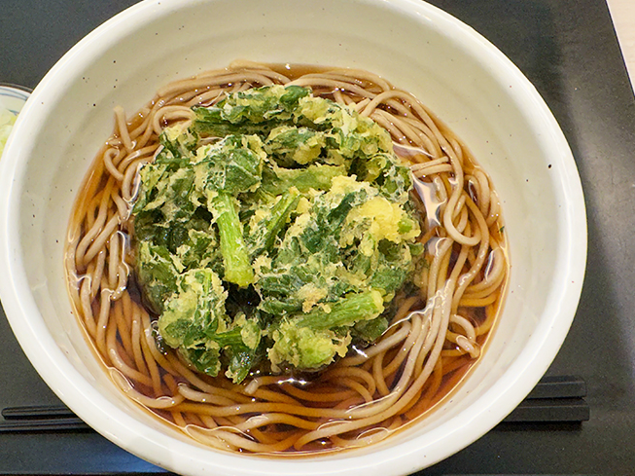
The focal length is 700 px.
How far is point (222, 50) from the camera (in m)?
0.28
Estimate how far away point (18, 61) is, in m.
0.36
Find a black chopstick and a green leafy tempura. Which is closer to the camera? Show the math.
Black chopstick: at (529, 410), depth ≈ 26.7 cm
Green leafy tempura: at (272, 232), depth ≈ 22.4 cm
Depths: 22.4 < 26.7
Closer: green leafy tempura
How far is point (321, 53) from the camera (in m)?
0.29
